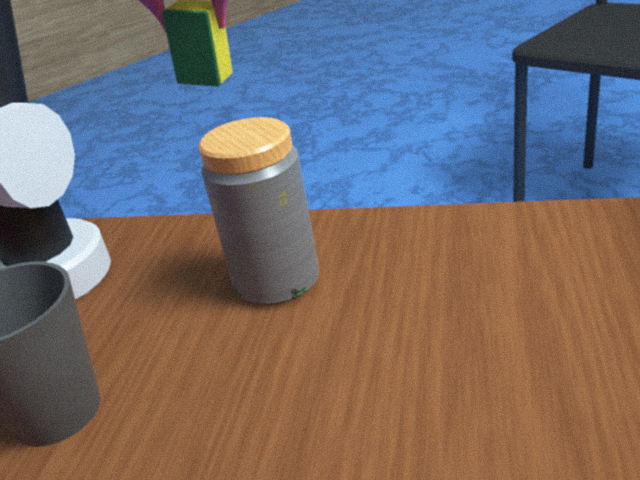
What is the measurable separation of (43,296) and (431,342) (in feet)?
0.827

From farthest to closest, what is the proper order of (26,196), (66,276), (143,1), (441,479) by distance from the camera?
(143,1)
(26,196)
(66,276)
(441,479)

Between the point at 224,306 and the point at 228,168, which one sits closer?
the point at 228,168

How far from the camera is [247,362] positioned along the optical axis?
0.429 metres

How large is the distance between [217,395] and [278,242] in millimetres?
111

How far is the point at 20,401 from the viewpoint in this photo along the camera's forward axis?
0.365m

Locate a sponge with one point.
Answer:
[197,43]

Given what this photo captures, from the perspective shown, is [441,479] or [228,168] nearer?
[441,479]

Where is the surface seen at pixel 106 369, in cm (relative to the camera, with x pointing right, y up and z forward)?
(-14.9, -9.0, 44.5)

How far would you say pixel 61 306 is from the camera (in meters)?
0.360

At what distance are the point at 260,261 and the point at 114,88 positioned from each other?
3072mm

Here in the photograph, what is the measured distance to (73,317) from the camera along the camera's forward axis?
0.375 m

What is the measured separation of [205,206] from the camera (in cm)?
200.9

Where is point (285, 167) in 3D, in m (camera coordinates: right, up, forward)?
(-0.023, 0.048, 0.427)

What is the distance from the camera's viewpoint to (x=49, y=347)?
0.358 meters

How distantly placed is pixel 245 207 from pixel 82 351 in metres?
0.136

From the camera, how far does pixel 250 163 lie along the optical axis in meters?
0.413

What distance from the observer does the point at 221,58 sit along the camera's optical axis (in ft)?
2.426

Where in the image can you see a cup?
(43, 356)
